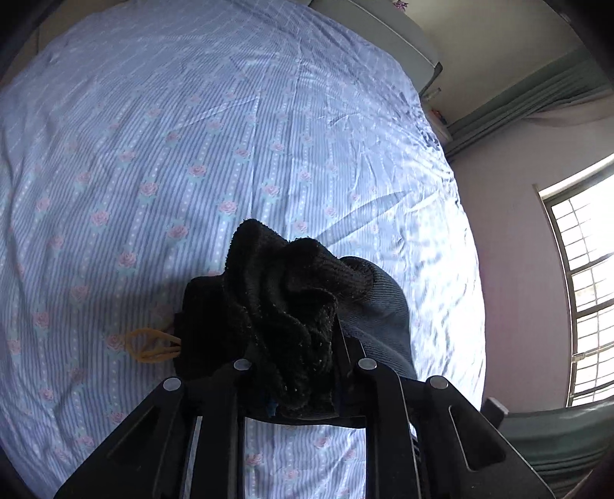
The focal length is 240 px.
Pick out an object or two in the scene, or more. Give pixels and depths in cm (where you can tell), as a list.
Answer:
- window [580, 292]
- black ribbed knit pants [292, 307]
- blue rose-print bed sheet [173, 161]: 25.1 cm
- yellow drawstring [152, 346]: 19.1 cm

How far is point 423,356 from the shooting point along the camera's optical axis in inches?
15.77

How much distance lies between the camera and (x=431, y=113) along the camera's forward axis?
1513 millimetres

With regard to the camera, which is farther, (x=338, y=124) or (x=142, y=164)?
(x=338, y=124)

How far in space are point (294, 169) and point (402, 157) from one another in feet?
1.371

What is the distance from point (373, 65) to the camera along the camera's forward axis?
0.771m

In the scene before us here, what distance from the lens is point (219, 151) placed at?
28.7 cm

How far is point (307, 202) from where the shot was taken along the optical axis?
0.346 metres

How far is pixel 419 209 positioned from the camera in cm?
53.6

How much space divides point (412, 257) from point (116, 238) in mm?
509

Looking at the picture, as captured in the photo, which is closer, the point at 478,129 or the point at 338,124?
the point at 338,124

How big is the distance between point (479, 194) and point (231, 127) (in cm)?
186.9

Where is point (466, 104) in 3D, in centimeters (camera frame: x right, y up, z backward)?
(145.7, 139.2, -136.1)

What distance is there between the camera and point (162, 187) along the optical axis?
0.778ft

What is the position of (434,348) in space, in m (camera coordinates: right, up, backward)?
(0.283, -0.191, -0.426)

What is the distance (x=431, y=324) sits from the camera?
0.437 m

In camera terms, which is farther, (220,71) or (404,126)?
(404,126)

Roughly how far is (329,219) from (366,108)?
1.545 ft
